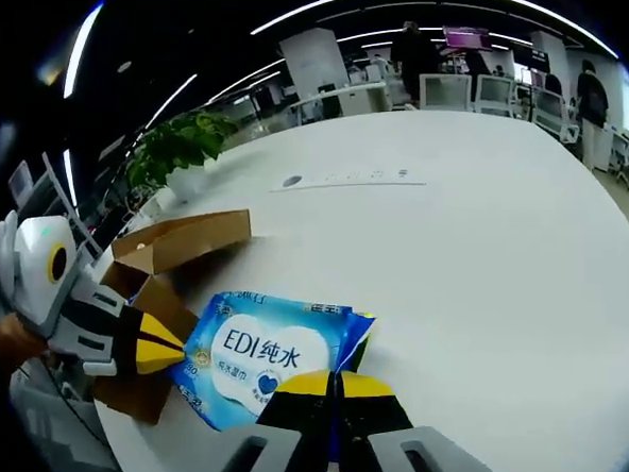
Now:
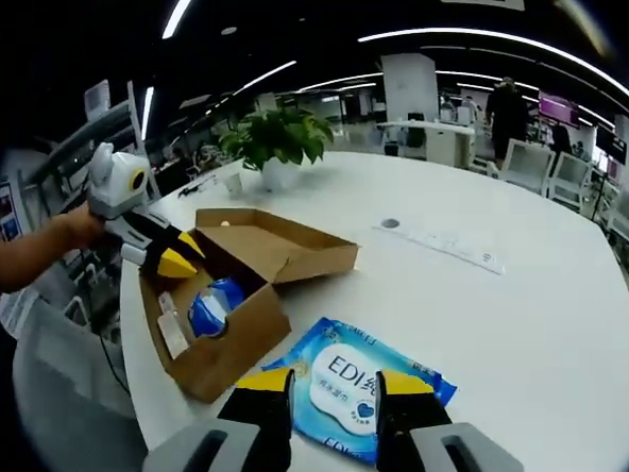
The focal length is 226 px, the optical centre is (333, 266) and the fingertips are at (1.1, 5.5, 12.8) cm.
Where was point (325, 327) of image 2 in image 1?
[217, 304]
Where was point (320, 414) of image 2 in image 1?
[226, 401]
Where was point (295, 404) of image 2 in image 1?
[204, 398]
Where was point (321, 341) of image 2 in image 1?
[217, 320]
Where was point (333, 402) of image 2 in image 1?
[233, 384]
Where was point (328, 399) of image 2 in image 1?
[229, 381]
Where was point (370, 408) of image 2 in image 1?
[272, 380]
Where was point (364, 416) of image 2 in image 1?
[267, 392]
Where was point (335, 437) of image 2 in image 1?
[246, 426]
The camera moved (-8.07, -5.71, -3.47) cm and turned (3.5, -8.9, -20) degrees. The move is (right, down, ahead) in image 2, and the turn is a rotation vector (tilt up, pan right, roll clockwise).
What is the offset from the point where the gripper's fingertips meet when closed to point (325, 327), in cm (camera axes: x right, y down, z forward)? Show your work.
Match in image 1: (217, 304)
Lens distortion: too large to triangulate
Depth: about 24.7 cm
Right of the camera: about -0.9 cm
Down from the camera: about 7.0 cm
From the fingertips = (right, down, depth) - fingertips = (-0.9, 7.0, 24.7) - (1.1, 5.5, 12.8) = (-2.0, 1.5, 11.9) cm
Is that point where the fingertips would close? no
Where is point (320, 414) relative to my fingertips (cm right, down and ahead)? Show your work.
Match in image 1: (226, 401)
Lens distortion: too large to triangulate
Depth: about 17.9 cm
Right of the camera: about -1.2 cm
Down from the camera: about 13.9 cm
From the fingertips = (right, down, depth) - fingertips = (-1.2, 13.9, 17.9) - (1.1, 5.5, 12.8) = (-2.3, 8.4, 5.1) cm
Is that point where the fingertips would close? no
